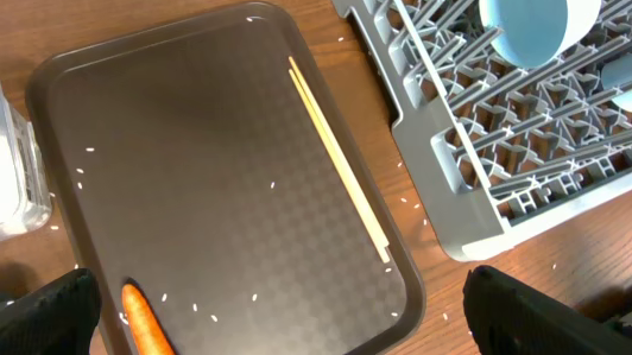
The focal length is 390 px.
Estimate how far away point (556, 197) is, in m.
0.47
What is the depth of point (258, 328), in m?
0.37
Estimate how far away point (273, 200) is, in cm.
40.7
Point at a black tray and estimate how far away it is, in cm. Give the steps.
Position in the image: (210, 214)
Opposite edges: (78, 252), (361, 158)
Apparent size = √((361 - 78)² + (252 - 158)²) = 298 px
Physical size ≈ 30.2 cm
Depth = focal length · physical size / apparent size = 390 · 30.2 / 298 = 39.5 cm
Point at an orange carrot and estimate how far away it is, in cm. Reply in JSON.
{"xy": [141, 312], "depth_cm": 34.6}
